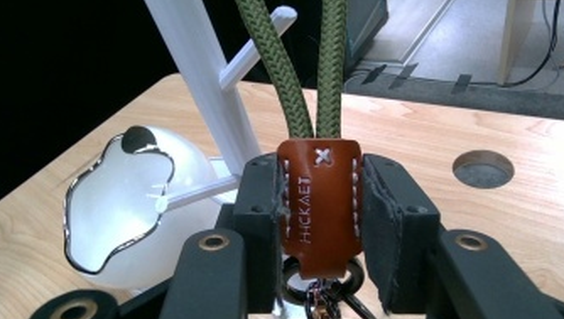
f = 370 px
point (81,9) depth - 69.6 cm
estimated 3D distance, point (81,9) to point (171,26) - 69.0 cm
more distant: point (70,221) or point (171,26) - Point (70,221)
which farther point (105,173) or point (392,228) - Point (105,173)
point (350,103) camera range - 45.1 cm
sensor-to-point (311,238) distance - 9.4 cm
